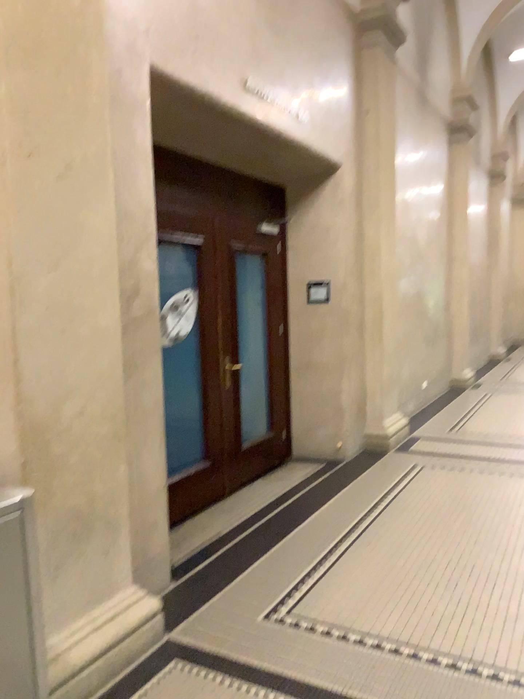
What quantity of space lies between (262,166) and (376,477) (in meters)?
2.74

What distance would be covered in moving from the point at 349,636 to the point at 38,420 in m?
1.65

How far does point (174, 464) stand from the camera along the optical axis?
409 cm

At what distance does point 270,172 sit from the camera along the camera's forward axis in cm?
491

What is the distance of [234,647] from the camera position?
256 cm

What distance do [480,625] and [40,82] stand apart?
293cm

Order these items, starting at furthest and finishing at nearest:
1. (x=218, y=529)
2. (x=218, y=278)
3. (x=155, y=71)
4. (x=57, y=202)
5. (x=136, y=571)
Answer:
(x=218, y=278)
(x=218, y=529)
(x=155, y=71)
(x=136, y=571)
(x=57, y=202)

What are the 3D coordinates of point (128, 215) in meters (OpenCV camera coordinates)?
(-0.65, -0.64, 2.84)

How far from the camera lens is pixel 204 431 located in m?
4.41

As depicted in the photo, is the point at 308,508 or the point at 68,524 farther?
the point at 308,508

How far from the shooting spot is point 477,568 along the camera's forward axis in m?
3.25

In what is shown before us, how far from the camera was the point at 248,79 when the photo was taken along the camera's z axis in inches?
152

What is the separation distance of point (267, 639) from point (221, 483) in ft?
6.66

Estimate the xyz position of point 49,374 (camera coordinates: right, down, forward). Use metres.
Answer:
(-0.80, 0.10, 2.19)

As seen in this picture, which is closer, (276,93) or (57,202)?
(57,202)

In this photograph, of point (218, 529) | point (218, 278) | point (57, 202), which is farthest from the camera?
point (218, 278)

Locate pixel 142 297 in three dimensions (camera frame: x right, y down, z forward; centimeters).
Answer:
(-61, -25, 295)

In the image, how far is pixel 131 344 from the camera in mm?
2846

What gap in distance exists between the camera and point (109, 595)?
2496 millimetres

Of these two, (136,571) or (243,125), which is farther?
(243,125)

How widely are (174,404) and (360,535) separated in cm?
152

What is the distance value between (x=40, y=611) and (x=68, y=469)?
0.63 metres

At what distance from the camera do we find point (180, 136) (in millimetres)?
3781
